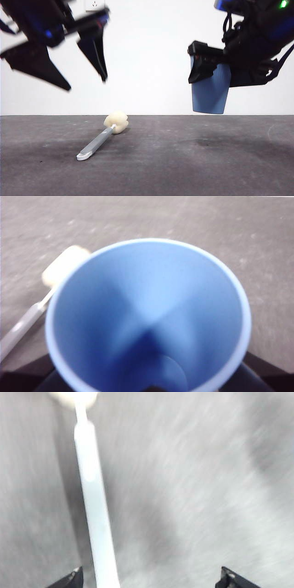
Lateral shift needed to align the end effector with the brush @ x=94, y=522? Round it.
5 cm left.
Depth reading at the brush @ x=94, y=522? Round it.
24 cm.
